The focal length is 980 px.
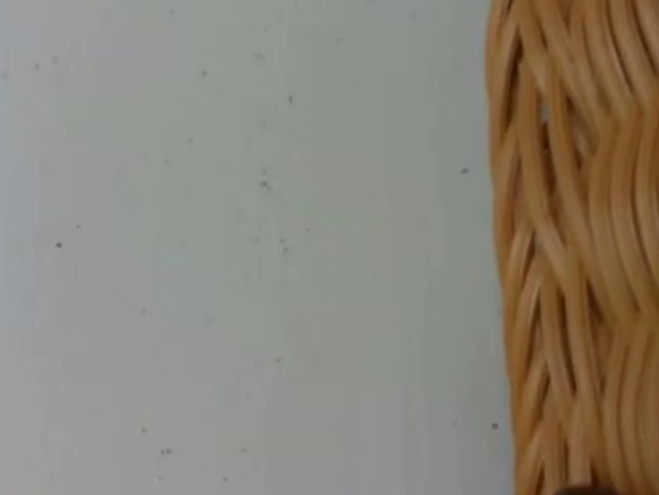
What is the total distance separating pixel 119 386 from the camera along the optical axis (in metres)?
0.148

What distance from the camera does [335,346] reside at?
159mm

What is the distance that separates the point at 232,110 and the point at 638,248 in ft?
0.241

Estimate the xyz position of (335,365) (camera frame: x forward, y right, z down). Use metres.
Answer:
(0.158, 0.001, 0.019)

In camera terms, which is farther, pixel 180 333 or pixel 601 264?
pixel 180 333

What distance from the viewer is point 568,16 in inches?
4.92

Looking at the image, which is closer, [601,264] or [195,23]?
[601,264]

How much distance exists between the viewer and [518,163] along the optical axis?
0.136 metres

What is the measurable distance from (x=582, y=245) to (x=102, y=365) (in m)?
0.074

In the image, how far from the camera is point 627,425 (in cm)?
10.5

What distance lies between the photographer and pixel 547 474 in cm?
12.6

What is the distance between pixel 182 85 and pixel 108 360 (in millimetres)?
44

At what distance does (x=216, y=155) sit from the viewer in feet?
0.510

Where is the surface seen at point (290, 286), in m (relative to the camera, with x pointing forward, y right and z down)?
(0.157, -0.006, 0.006)

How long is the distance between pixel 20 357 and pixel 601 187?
0.086 meters

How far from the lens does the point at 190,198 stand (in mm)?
153

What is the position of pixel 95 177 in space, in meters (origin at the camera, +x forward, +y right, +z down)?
(0.151, -0.036, -0.011)

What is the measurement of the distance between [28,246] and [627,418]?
0.294 ft

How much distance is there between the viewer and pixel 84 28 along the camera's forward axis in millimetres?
153
